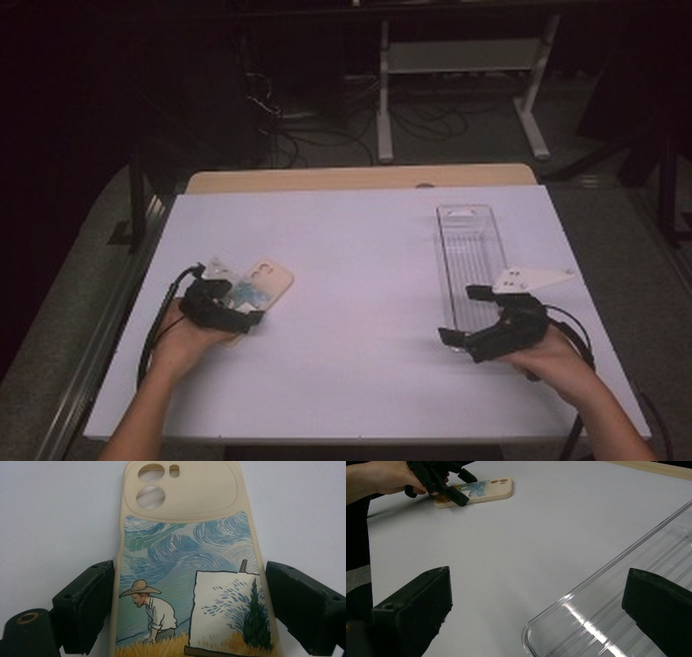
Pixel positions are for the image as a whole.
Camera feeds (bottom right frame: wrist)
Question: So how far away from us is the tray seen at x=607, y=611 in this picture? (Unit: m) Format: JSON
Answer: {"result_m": 0.171}

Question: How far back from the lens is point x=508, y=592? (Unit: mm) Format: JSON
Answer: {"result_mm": 207}

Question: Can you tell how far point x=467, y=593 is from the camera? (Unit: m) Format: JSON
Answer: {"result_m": 0.217}

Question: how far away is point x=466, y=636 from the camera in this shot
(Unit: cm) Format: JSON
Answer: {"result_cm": 18.2}

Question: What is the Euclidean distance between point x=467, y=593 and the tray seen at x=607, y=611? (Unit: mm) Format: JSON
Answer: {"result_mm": 156}

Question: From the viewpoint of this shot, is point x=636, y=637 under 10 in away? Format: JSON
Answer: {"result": true}

